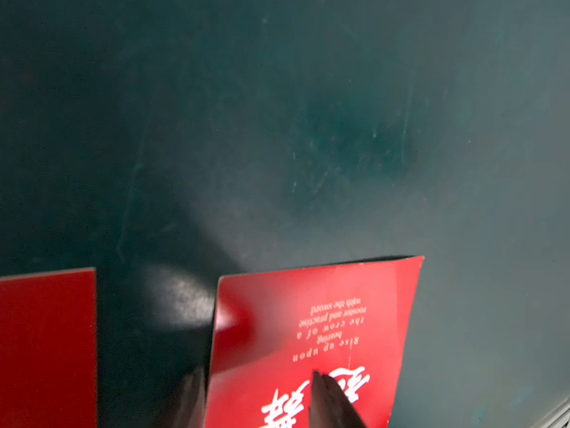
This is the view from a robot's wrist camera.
For the jaws to reach the red postcard @ (x=322, y=317), they need to travel 23 millimetres to the right, 4 millimetres up and 26 millimetres forward.
